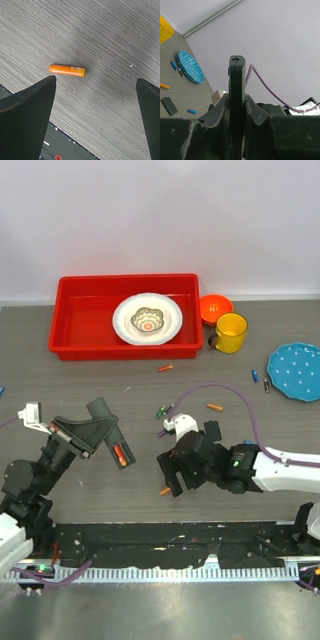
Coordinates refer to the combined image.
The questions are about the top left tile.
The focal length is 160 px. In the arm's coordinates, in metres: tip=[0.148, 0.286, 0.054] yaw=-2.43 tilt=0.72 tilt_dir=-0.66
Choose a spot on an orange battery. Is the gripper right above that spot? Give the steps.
Orange battery: pixel (67, 70)
Where the gripper would land: (101, 72)
Offset right in the picture ≈ -0.039 m
Offset up in the picture ≈ 0.002 m
Picture right, in the arm's axes = (cos(yaw), sin(yaw)) = (cos(-2.43), sin(-2.43)) = (-0.757, -0.653)
Picture up, in the arm's axes = (-sin(yaw), cos(yaw)) = (0.653, -0.757)
Move = offset right · picture right + offset up · picture up = -0.039 · (-0.757, -0.653) + 0.002 · (0.653, -0.757) = (0.031, 0.024) m
Target = tip + move = (0.148, 0.286) + (0.031, 0.024) = (0.179, 0.310) m
Distance to move = √(0.031² + 0.024²) = 0.039 m
Lined up (within 0.02 m)? 0.039 ≥ 0.02, so no
